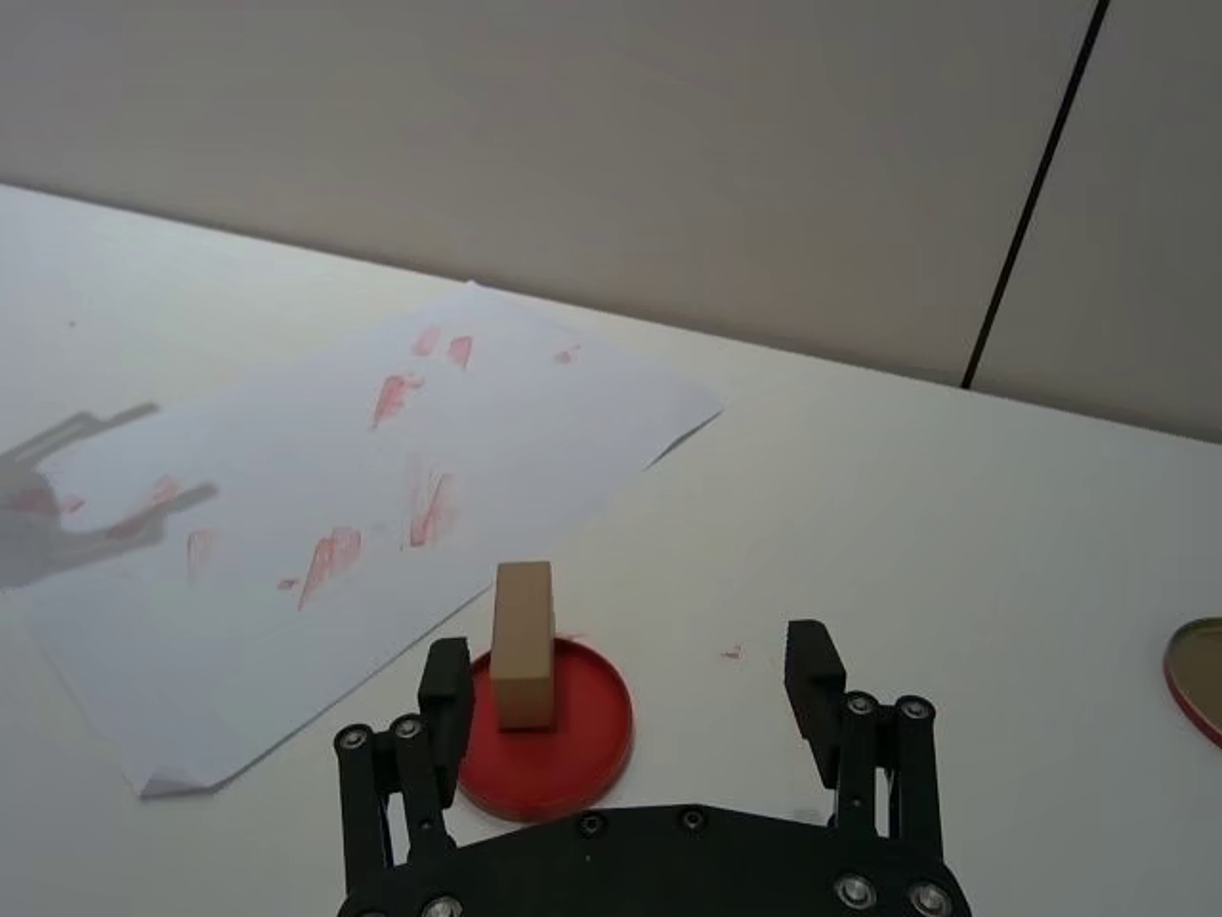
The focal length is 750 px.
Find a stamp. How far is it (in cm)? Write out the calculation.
Position in the image: (520, 640)
Edge pixels: (522, 562), (522, 728)
Size in pixels = 728 − 562 = 166 px
Physical size ≈ 5.4 cm
Distance = focal length × physical size / size in pixels = 750 × 5.4 / 166 = 24.4 cm
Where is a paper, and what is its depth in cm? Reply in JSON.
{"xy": [251, 575], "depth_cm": 30.8}
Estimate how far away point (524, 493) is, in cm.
35.1
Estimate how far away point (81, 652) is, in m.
0.277
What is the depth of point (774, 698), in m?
0.268
